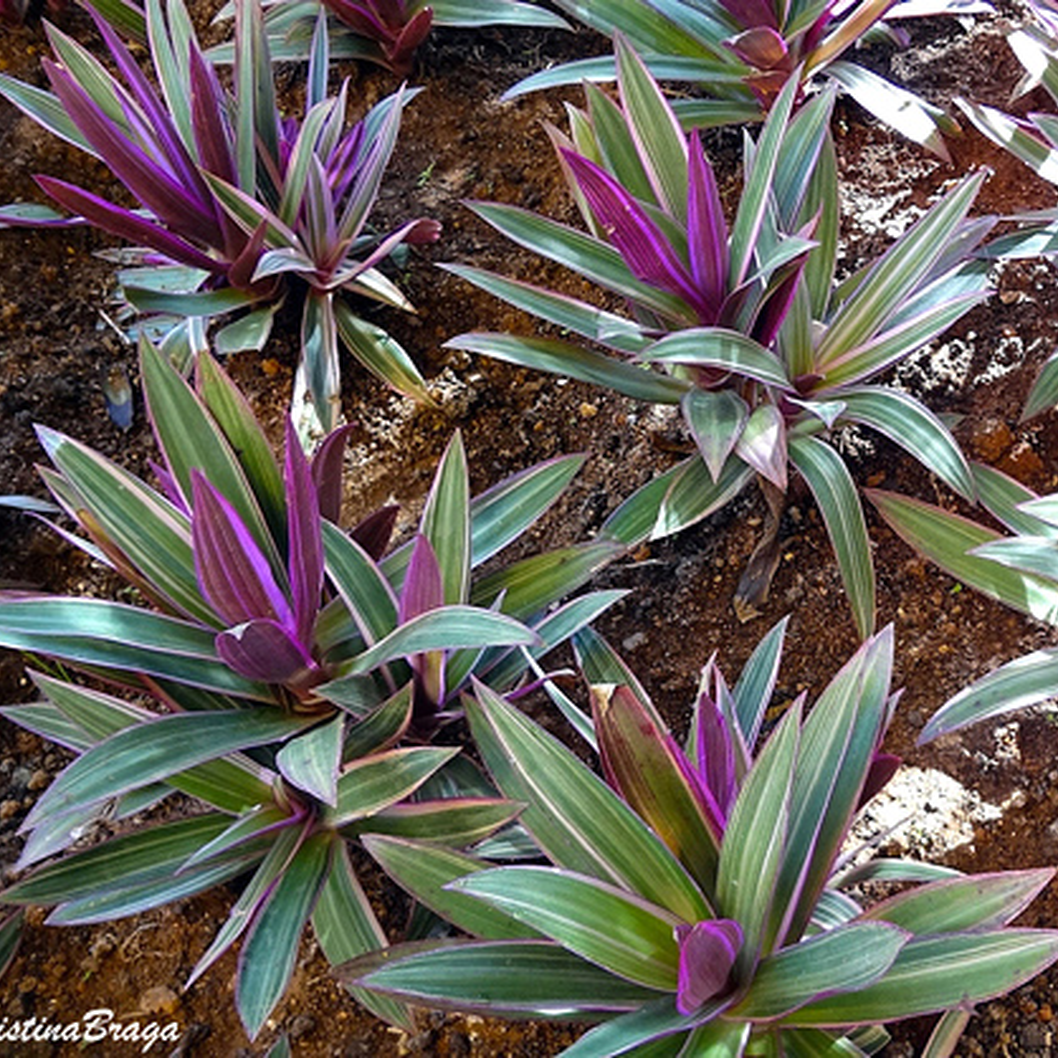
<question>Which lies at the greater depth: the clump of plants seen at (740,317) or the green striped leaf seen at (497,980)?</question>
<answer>the clump of plants</answer>
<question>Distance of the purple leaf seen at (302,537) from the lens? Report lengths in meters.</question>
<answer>0.981 m</answer>
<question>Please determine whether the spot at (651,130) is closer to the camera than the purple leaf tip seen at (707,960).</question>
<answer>nope</answer>
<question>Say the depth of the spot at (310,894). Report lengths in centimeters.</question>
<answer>98.2 cm</answer>
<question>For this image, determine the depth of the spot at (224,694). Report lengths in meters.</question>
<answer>1.045 m</answer>
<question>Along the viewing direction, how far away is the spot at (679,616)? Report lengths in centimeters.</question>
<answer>121.0 cm</answer>
